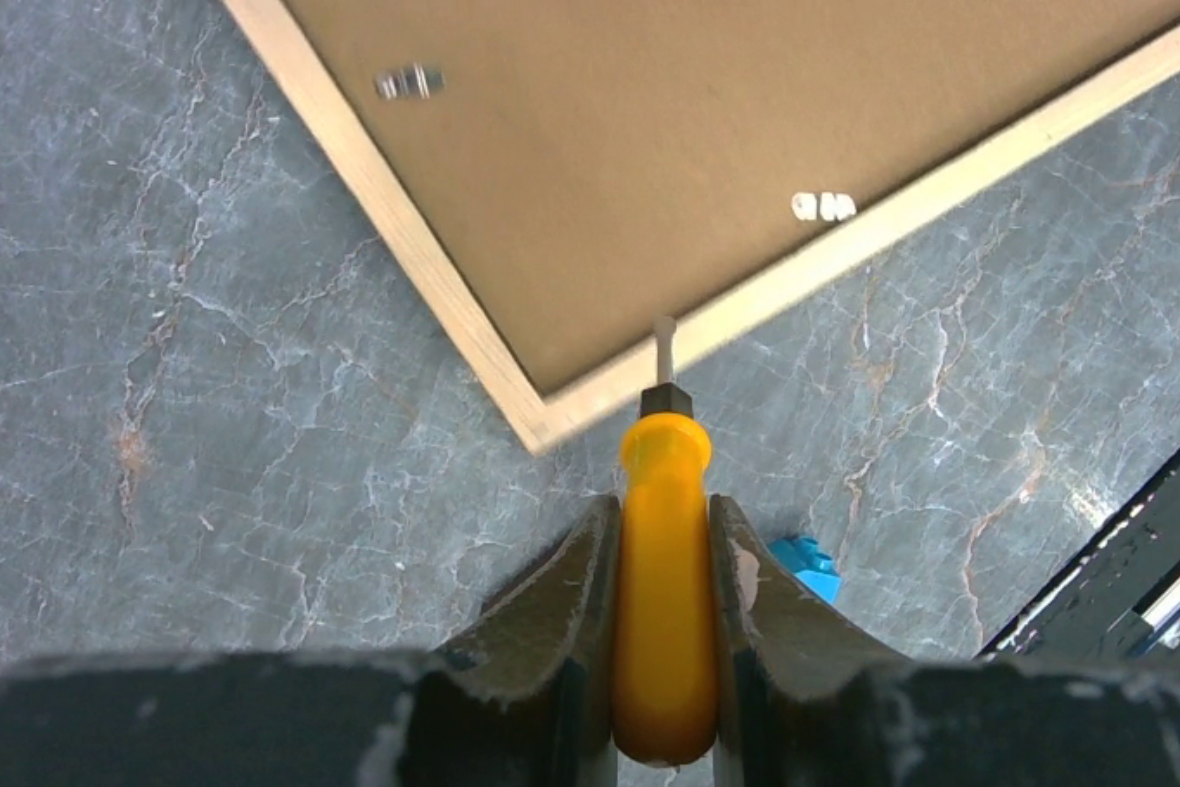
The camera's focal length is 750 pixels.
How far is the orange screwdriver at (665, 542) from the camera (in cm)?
11.6
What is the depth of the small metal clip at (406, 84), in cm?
25.0
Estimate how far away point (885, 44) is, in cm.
26.7
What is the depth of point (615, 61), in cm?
25.6
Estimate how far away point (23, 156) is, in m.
0.243
